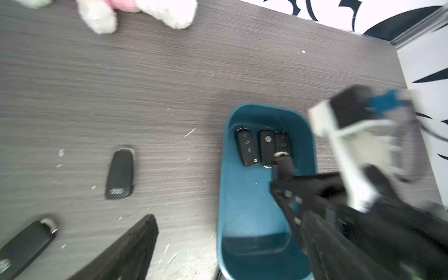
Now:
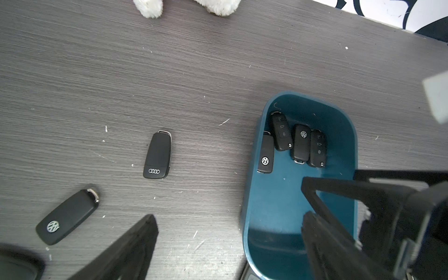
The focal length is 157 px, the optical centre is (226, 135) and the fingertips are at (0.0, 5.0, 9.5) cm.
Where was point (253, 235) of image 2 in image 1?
[228, 243]
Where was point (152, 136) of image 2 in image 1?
[113, 155]
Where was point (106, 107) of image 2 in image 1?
[60, 130]
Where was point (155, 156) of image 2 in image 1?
[117, 175]
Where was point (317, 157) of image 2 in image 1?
[283, 158]
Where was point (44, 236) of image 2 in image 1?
out of view
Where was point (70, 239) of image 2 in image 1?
[24, 277]
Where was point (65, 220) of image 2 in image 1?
[17, 257]
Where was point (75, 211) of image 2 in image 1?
[28, 245]
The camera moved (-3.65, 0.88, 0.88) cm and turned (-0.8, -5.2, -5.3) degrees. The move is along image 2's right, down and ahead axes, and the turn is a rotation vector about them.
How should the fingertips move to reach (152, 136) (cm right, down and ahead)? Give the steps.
In image 1: (113, 155)
Lens distortion: small
Without the rotation = (113, 155) rotated by (0.8, 5.2, 5.3) degrees = (132, 142)
Parallax in x = 132 - 152 = -20 px
Pixels from centre = 132 - 226 = -94 px
Depth = (focal length * move right - pixels from centre * move ahead) / parallax = (157 * (-3.65) - (-94) * 0.88) / (-20) = (-573.05 - (-82.72)) / (-20) = -490.33 / (-20) = 24.5 cm
Right of the camera = (x - centre x) * depth / focal length = (152 - 226) * 24.5 / 157 = -11.5 cm
Down from the camera = (y - centre y) * depth / focal length = (136 - 135) * 24.5 / 157 = 0.2 cm
Offset = (right, down, depth) - fingertips = (-11.5, 0.2, 24.5) - (0.0, 5.0, 9.5) = (-11.5, -4.8, 15.0) cm
Between the fingers? no
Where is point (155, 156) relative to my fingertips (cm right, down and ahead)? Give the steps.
In image 1: (117, 175)
Lens distortion: small
Without the rotation = (117, 175) rotated by (0.8, 5.2, 5.3) degrees = (134, 162)
Parallax in x = 134 - 155 = -21 px
Pixels from centre = 134 - 226 = -92 px
Depth = (focal length * move right - pixels from centre * move ahead) / parallax = (157 * (-3.65) - (-92) * 0.88) / (-21) = (-573.05 - (-80.96)) / (-21) = -492.09 / (-21) = 23.4 cm
Right of the camera: about -10.7 cm
Down from the camera: about 3.0 cm
Offset = (right, down, depth) - fingertips = (-10.7, 3.0, 23.4) - (0.0, 5.0, 9.5) = (-10.7, -2.0, 13.9) cm
Between the fingers? no
